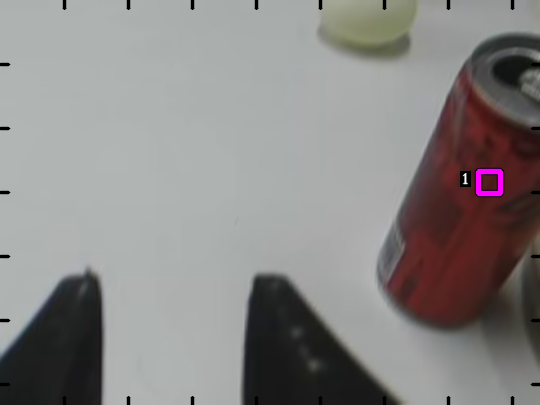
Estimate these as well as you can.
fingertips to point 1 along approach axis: 6.9 in
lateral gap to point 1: right by 4.7 in
